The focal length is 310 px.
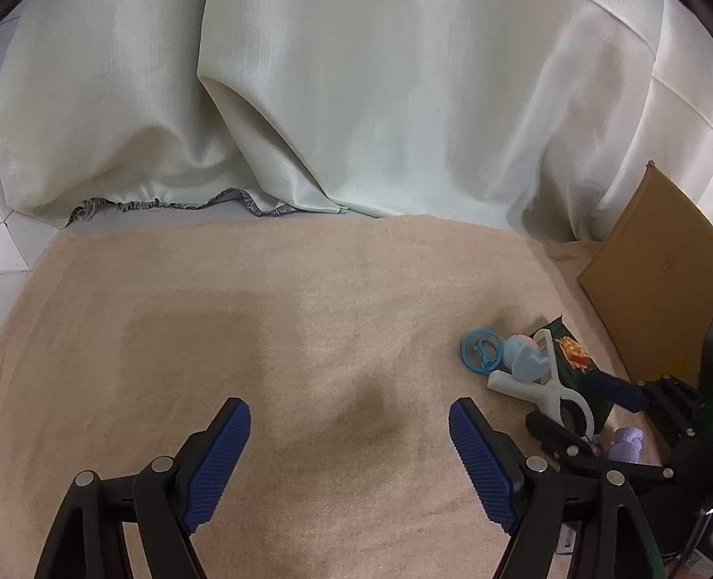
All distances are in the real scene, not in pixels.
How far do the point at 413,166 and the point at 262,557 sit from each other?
13.40 inches

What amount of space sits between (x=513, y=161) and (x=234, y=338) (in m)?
0.329

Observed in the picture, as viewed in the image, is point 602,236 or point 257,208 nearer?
point 257,208

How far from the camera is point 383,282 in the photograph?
0.773 ft

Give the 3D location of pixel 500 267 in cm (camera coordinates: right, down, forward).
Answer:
(13.9, -2.3, 27.3)

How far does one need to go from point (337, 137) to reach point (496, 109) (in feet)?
0.522

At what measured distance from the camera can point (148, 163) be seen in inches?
9.54

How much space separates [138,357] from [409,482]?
0.185 meters

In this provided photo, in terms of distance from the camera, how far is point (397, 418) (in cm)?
16.2

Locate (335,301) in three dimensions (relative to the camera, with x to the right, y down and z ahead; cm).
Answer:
(-1.5, 0.9, 21.7)

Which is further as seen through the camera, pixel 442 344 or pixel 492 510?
pixel 442 344

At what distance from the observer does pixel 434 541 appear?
0.113m

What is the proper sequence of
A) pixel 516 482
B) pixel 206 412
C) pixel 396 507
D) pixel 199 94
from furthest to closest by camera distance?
pixel 199 94, pixel 206 412, pixel 396 507, pixel 516 482

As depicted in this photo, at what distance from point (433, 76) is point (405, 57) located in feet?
0.106

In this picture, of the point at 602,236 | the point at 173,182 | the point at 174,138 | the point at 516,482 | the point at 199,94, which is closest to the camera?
the point at 516,482

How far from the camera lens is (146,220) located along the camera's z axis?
0.267 metres

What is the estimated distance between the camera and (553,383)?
0.551 feet

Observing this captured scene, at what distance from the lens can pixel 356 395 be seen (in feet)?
0.556

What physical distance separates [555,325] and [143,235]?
15.23 inches

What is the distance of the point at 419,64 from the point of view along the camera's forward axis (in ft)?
0.692

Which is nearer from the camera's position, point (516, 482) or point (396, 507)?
point (516, 482)

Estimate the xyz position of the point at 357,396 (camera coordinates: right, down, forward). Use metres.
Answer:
(0.001, 0.062, 0.169)

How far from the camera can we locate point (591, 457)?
10.6 centimetres
